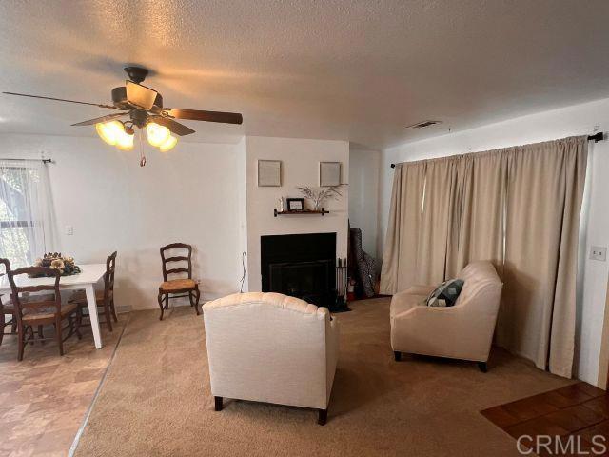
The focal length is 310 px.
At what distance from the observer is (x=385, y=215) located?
545 centimetres

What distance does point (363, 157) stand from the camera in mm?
5469

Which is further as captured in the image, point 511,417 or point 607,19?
point 511,417

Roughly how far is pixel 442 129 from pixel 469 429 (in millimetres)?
3133

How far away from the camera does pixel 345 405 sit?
2.42 meters

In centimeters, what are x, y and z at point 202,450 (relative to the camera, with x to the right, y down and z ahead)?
(-65, 141, 199)

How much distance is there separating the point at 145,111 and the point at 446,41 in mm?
1838

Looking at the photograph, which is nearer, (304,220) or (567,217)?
(567,217)

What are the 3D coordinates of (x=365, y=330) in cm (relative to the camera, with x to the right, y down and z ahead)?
(74, 124, 378)

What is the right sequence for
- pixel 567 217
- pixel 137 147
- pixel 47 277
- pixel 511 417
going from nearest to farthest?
1. pixel 511 417
2. pixel 567 217
3. pixel 47 277
4. pixel 137 147

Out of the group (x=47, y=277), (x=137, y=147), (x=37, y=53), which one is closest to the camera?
(x=37, y=53)

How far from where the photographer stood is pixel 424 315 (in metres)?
2.89

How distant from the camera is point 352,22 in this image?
1.48 metres

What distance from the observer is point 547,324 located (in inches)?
112

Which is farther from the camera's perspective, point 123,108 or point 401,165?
point 401,165

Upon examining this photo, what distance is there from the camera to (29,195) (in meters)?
3.98

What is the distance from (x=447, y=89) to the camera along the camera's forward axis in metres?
2.41

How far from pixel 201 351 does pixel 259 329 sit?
1526mm

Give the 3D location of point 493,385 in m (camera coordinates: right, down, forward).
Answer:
(1.62, 1.35, 2.69)

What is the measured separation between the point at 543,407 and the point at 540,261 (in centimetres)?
127

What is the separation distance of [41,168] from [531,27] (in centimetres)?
514

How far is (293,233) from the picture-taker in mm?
4457

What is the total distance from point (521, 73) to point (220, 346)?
279 cm
